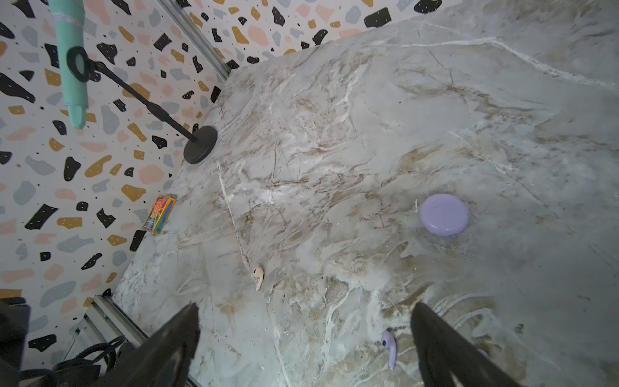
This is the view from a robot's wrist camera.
**Question:** Which of the loose pink bud @ (259,277) or the flat-lying lavender bud @ (388,348) would a right-to-left scan of the image pass over second?
**Answer:** the loose pink bud

**Question:** If I want to set a napkin beside the flat-lying lavender bud @ (388,348) on the side facing the loose pink bud @ (259,277), which side of the flat-lying lavender bud @ (388,348) is that in the image, left or right?
**Answer:** left

**Question:** Compared with panning right, does panning the camera left carry less or more chance of the shut lavender case @ (443,214) blocking the middle of the view?
**Answer:** less

**Question:** Should someone behind the camera, looking the same way, grab the shut lavender case @ (443,214) with their right or left hand if they want to reach across their body?
**Answer:** left

